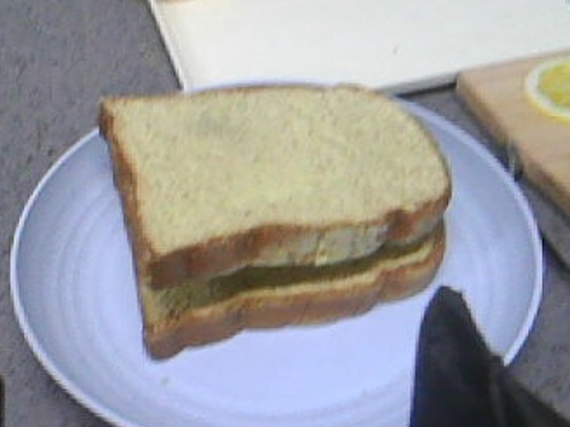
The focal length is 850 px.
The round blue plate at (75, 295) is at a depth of 370 mm.
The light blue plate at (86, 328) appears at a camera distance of 357 mm.
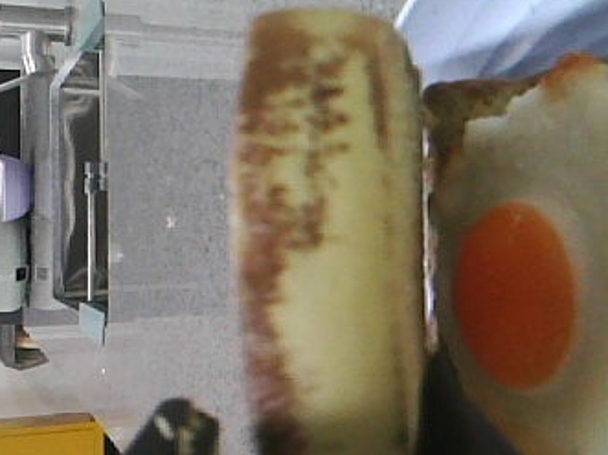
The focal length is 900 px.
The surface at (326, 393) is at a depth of 102 mm.
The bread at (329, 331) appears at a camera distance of 102 mm.
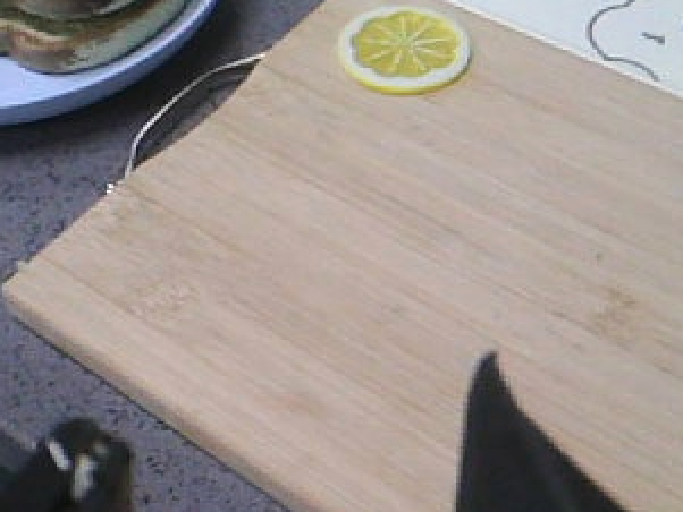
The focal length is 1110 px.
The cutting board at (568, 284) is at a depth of 411 mm.
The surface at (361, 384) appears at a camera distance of 383 mm.
